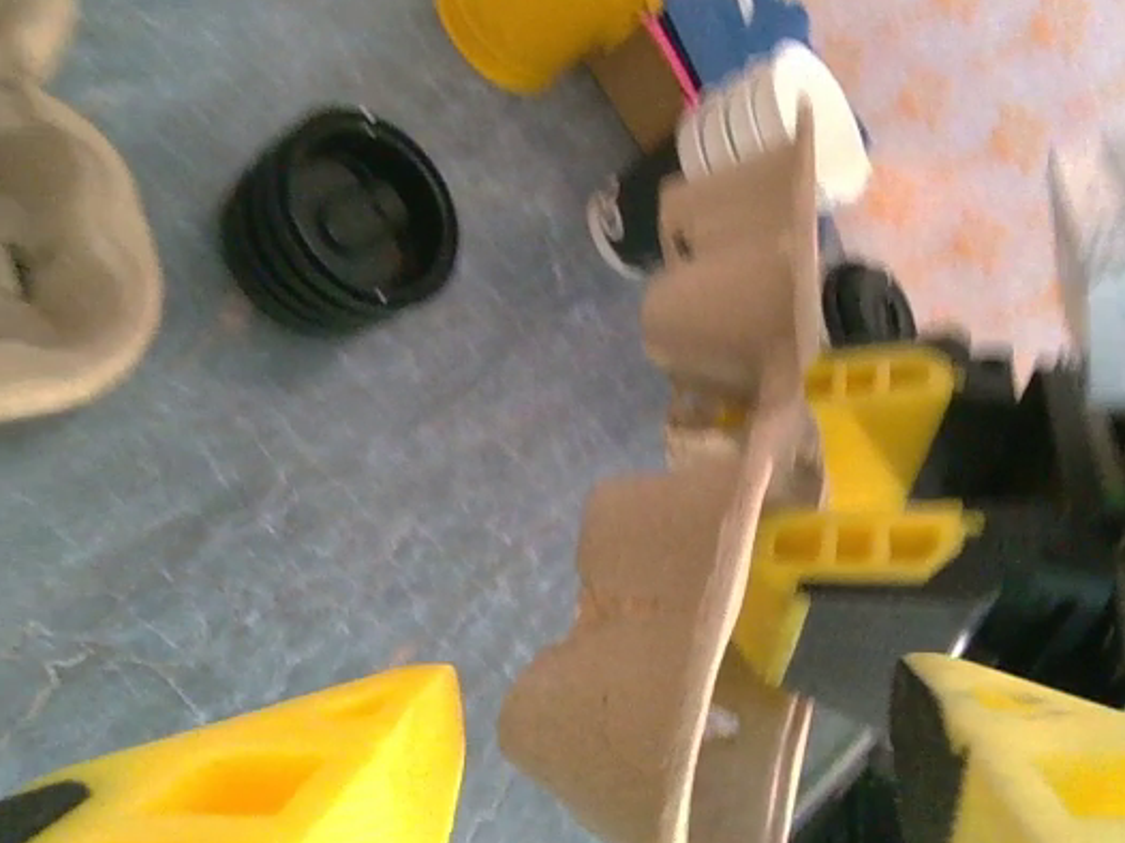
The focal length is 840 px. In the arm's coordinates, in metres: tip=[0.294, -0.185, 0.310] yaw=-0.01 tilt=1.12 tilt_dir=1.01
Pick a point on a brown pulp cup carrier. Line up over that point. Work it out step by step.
Brown pulp cup carrier: at (75, 285)
Spot straight below the gripper: (42, 747)
Gap right in the picture ≈ -0.037 m (as if seen from straight overhead; perspective puts the point's pixel right of the landing spot)
Gap up in the picture ≈ 0.141 m
Picture right, in the arm's axes = (cos(yaw), sin(yaw)) = (cos(-0.01), sin(-0.01)) = (1.000, -0.010)
Picture up, in the arm's axes = (-sin(yaw), cos(yaw)) = (0.010, 1.000)
Move = gap right × picture right + gap up × picture up = -0.037 × (1.000, -0.010) + 0.141 × (0.010, 1.000) = (-0.036, 0.141) m
New position = tip + move = (0.294, -0.185) + (-0.036, 0.141) = (0.258, -0.044) m
Distance to move = √((-0.036)² + 0.141²) = 0.146 m
Lined up already (within 0.02 m)? 0.146 ≥ 0.02, so no
